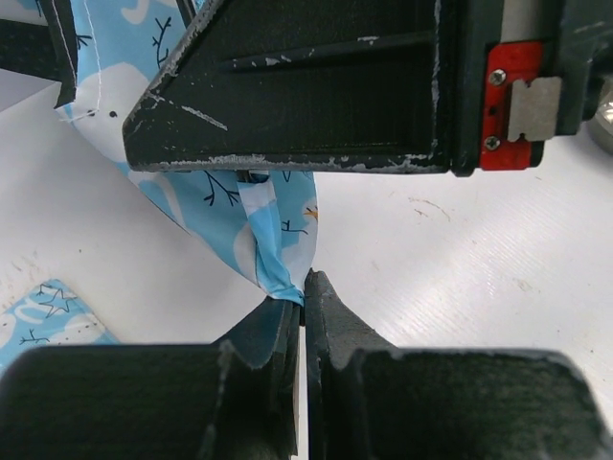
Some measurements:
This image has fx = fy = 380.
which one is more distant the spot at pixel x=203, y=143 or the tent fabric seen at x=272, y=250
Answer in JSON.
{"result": "tent fabric seen at x=272, y=250"}
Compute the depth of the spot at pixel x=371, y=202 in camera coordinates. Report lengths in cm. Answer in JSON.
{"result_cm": 39.7}
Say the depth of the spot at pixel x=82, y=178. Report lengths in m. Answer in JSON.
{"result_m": 0.418}
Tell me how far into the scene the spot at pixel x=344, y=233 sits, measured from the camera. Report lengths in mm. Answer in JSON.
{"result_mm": 381}
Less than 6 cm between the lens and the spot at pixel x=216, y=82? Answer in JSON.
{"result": false}
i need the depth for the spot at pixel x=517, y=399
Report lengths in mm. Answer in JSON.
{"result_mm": 31}
